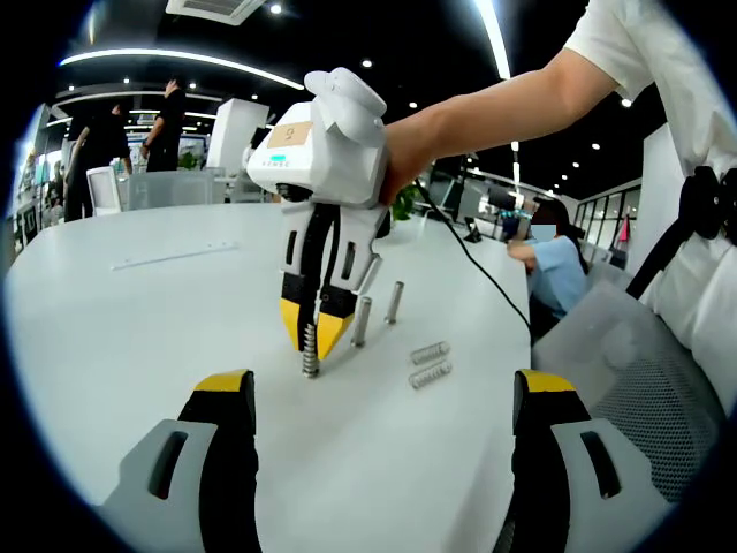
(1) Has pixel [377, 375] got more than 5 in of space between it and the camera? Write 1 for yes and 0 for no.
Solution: 1
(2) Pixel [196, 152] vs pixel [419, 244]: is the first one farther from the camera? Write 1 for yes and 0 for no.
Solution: 1
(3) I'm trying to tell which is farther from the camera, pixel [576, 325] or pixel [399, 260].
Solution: Pixel [399, 260]
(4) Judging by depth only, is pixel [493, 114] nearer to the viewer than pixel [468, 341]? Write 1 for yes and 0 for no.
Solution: 1
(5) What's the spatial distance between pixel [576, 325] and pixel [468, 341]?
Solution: 6.7 in
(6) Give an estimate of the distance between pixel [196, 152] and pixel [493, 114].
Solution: 249.6 in
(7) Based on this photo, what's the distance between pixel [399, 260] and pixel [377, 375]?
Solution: 16.5 in
